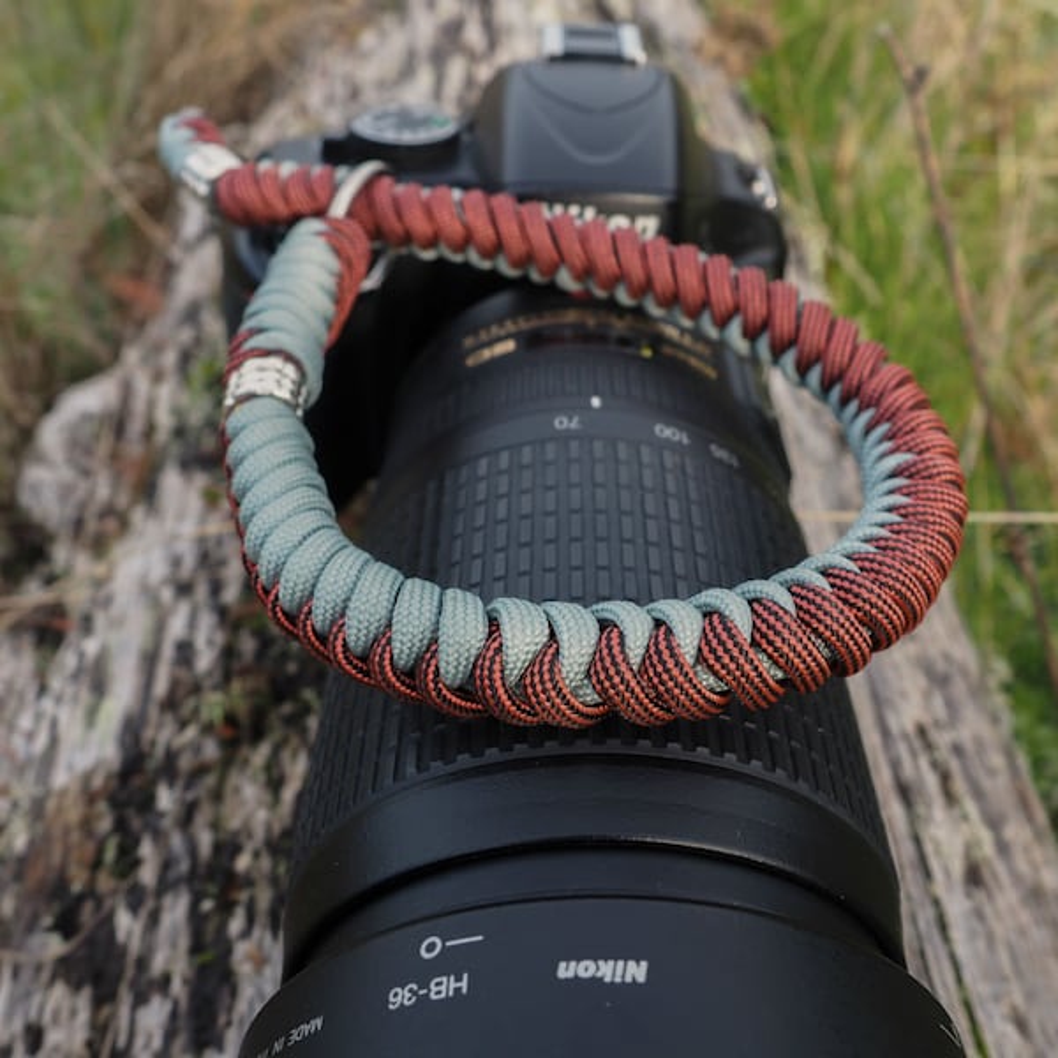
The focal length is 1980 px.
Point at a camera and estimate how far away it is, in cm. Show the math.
Pixel: (577, 512)
Opposite edges: (514, 67), (612, 1048)
Size in the image = √((612 − 514)² + (1048 − 67)²) = 986 px
True size ≈ 15.5 cm
Depth = focal length × true size ÷ size in the image = 1980 × 15.5 ÷ 986 = 31.1 cm
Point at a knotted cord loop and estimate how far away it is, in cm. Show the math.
Pixel: (563, 633)
Opposite edges: (231, 344), (923, 612)
Size in the image = √((923 − 231)² + (612 − 344)²) = 742 px
True size ≈ 11.6 cm
Depth = focal length × true size ÷ size in the image = 1980 × 11.6 ÷ 742 = 31.0 cm
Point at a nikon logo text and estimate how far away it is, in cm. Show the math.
Pixel: (603, 970)
Opposite edges: (556, 968), (646, 972)
Size in the image = √((646 − 556)² + (972 − 968)²) = 90 px
True size ≈ 1.2 cm
Depth = focal length × true size ÷ size in the image = 1980 × 1.2 ÷ 90 = 26.4 cm
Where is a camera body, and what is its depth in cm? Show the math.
Pixel: (519, 152)
Opposite edges: (233, 327), (688, 104)
Size in the image = √((688 − 233)² + (327 − 104)²) = 507 px
True size ≈ 10.4 cm
Depth = focal length × true size ÷ size in the image = 1980 × 10.4 ÷ 507 = 40.6 cm
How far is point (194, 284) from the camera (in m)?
0.550
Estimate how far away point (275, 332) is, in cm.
33.9
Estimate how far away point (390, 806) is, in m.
0.301
